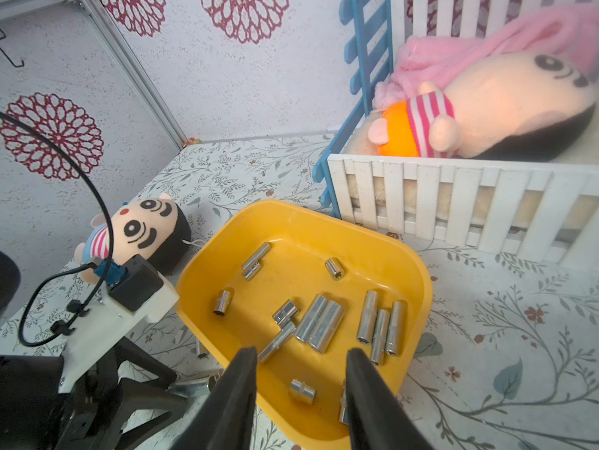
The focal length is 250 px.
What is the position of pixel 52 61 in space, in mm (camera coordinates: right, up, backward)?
(-535, 330, -537)

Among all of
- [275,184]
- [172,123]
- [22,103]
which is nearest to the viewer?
[275,184]

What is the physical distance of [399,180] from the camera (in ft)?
0.843

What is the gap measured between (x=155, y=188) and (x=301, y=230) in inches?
18.58

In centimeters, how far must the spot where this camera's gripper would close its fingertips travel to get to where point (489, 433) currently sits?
18.6

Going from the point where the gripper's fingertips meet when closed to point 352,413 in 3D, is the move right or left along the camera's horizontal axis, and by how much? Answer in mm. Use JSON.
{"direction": "right", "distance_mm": 17}

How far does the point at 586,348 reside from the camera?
19.6 centimetres

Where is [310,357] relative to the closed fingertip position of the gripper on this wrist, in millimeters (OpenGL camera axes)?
(11, -75, -158)

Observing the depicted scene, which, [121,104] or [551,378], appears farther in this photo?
[121,104]

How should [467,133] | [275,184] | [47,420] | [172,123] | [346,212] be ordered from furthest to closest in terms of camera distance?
1. [172,123]
2. [275,184]
3. [346,212]
4. [467,133]
5. [47,420]

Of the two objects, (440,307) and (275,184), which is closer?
(440,307)

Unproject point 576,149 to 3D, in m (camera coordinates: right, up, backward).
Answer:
(0.243, 0.062, -0.219)

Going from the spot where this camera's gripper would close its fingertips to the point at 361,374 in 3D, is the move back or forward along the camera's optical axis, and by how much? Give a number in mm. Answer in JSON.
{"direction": "back", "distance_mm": 18}

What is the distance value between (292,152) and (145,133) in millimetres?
484

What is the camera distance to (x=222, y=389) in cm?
7.3

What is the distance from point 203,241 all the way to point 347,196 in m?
0.255

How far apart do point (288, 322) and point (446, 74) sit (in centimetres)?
33.2

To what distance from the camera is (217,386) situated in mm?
74

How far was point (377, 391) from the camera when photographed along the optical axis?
7.1 cm

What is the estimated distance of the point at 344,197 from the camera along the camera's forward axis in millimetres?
316

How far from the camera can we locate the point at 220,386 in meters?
0.074

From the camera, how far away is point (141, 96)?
0.696 meters

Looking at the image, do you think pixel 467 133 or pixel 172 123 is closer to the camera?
pixel 467 133

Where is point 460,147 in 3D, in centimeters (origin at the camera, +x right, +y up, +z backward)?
(15.8, 7.1, -24.6)

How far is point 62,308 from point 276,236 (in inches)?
15.63

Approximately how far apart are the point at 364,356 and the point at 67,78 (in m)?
0.804

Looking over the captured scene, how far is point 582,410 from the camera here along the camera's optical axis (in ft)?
0.581
